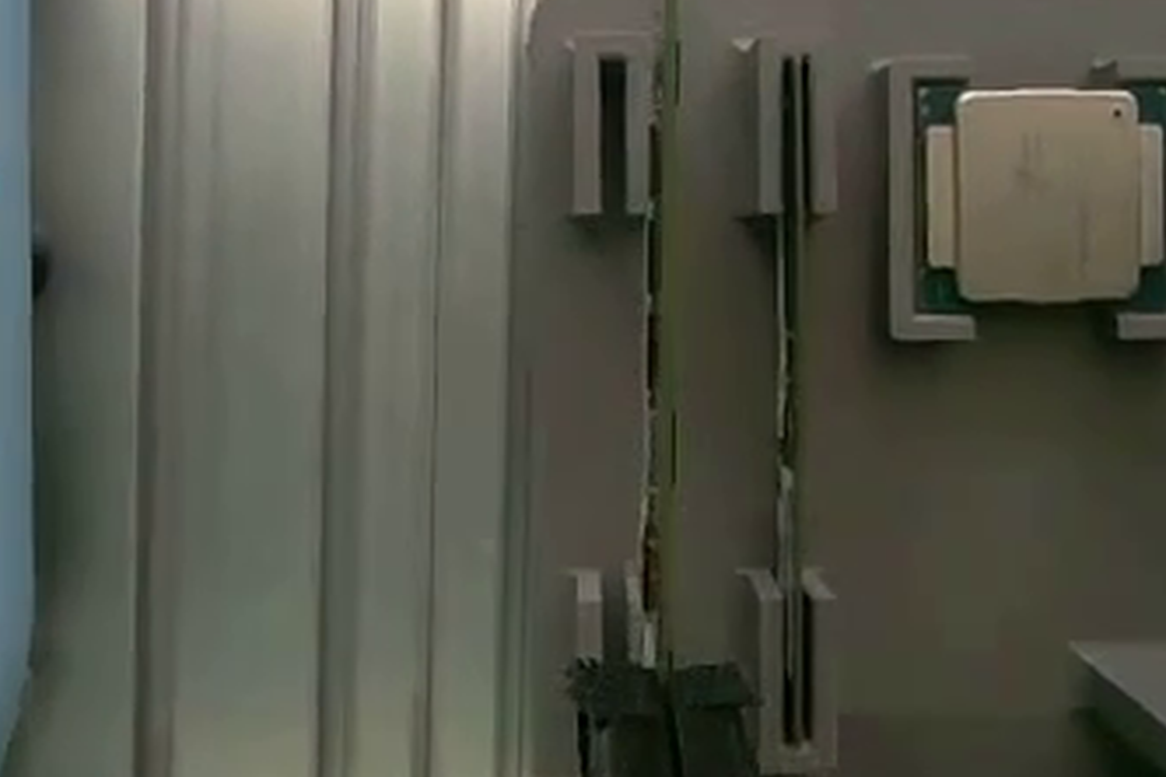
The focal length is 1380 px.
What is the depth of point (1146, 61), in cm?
28.3
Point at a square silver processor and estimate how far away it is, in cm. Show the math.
Location: (1052, 222)
Edges: (1050, 92), (1050, 302)
Size in the image = 302 − 92 = 210 px
True size ≈ 4.3 cm
Distance from the camera = focal length × true size / size in the image = 1380 × 4.3 / 210 = 28.3 cm
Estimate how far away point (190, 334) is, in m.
0.297
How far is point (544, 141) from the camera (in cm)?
29.1
